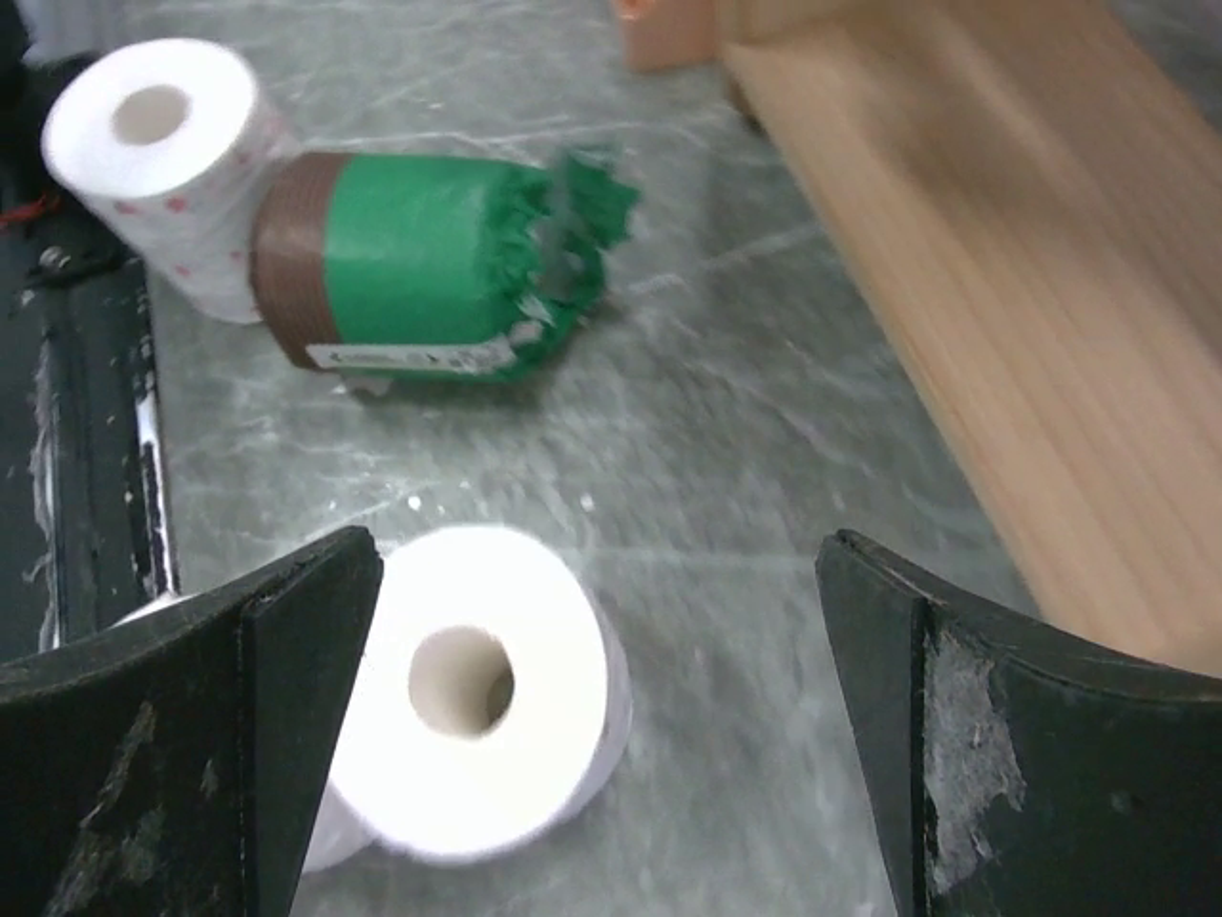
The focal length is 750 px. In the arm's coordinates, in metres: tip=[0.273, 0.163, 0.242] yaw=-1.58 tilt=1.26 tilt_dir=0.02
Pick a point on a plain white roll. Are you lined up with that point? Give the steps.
Plain white roll: pixel (489, 707)
Where the gripper would land, going straight down: (657, 665)
Gap right in the picture ≈ -0.059 m
Gap up in the picture ≈ -0.025 m
Picture right, in the arm's axes = (cos(yaw), sin(yaw)) = (cos(-1.58), sin(-1.58)) = (-0.009, -1.000)
Picture up, in the arm's axes = (-sin(yaw), cos(yaw)) = (1.000, -0.009)
Move = gap right · picture right + gap up · picture up = -0.059 · (-0.009, -1.000) + (-0.025) · (1.000, -0.009) = (-0.024, 0.059) m
New position = tip + move = (0.273, 0.163) + (-0.024, 0.059) = (0.249, 0.222) m
Distance to move = √((-0.024)² + 0.059²) = 0.064 m
Lined up (within 0.02 m)? 0.064 ≥ 0.02, so no
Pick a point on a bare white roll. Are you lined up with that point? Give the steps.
Bare white roll: pixel (167, 138)
Where the gripper would land, going straight down: (657, 665)
Gap right in the picture ≈ -0.234 m
Gap up in the picture ≈ 0.238 m
Picture right, in the arm's axes = (cos(yaw), sin(yaw)) = (cos(-1.58), sin(-1.58)) = (-0.009, -1.000)
Picture up, in the arm's axes = (-sin(yaw), cos(yaw)) = (1.000, -0.009)
Move = gap right · picture right + gap up · picture up = -0.234 · (-0.009, -1.000) + 0.238 · (1.000, -0.009) = (0.240, 0.232) m
New position = tip + move = (0.273, 0.163) + (0.240, 0.232) = (0.513, 0.395) m
Distance to move = √(0.240² + 0.232²) = 0.334 m
Lined up (within 0.02 m)? 0.334 ≥ 0.02, so no
